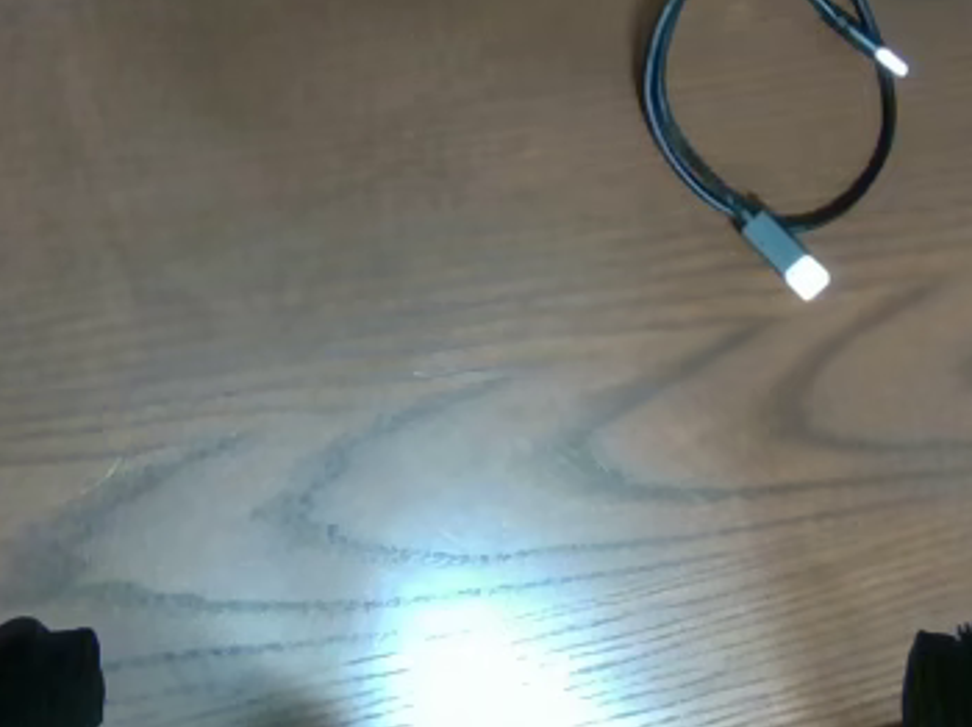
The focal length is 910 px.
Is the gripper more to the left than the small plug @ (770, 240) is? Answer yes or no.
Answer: yes
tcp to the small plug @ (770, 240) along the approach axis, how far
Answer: about 11.2 inches
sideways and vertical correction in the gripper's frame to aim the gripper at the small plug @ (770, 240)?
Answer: right: 4.2 inches, down: 1.9 inches
